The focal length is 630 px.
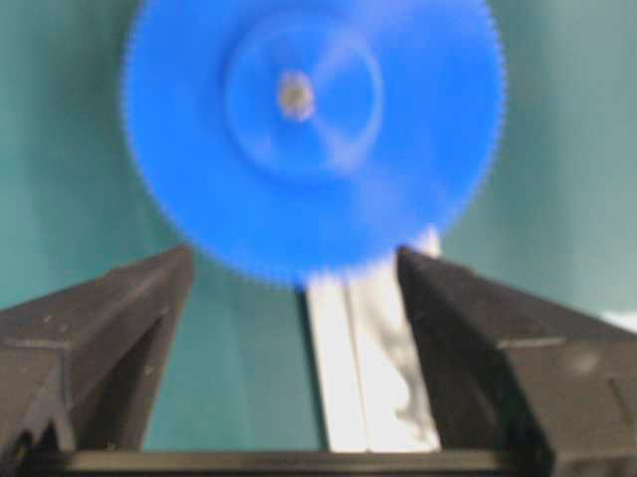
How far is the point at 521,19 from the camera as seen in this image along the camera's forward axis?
0.907ft

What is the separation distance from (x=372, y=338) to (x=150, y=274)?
177mm

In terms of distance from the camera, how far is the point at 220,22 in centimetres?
25.5

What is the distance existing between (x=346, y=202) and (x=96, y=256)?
0.143 metres

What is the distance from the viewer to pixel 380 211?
0.862 feet

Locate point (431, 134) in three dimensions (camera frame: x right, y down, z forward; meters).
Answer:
(0.050, -0.040, 0.255)

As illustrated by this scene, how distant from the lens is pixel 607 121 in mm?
282

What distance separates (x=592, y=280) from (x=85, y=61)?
0.866 feet

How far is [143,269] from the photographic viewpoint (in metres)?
0.145

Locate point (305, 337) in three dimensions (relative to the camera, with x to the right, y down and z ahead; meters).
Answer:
(-0.001, 0.051, 0.314)

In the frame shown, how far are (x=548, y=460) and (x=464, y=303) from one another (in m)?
0.034

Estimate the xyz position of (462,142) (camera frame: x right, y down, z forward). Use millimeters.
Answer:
(62, -37, 254)

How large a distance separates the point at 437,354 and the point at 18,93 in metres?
0.269

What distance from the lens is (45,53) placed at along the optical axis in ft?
1.024

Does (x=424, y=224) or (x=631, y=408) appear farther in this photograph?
(x=424, y=224)

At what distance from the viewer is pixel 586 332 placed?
0.319 ft

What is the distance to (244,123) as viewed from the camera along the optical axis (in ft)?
0.845

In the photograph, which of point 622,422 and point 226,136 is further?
point 226,136

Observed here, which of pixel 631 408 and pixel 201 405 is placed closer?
pixel 631 408

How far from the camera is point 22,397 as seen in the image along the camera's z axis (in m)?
0.091

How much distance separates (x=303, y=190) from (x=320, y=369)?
0.095 metres
